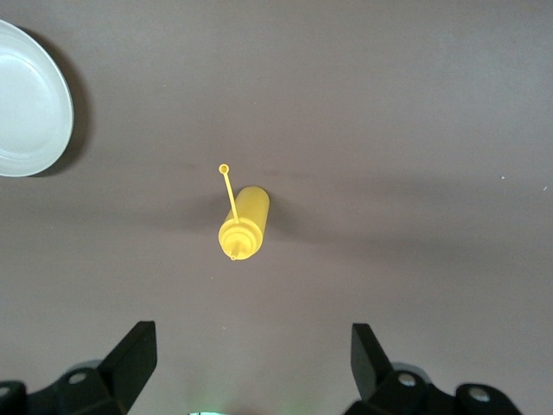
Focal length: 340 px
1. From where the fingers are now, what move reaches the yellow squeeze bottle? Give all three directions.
0.024 m left / 0.017 m up / 0.189 m forward
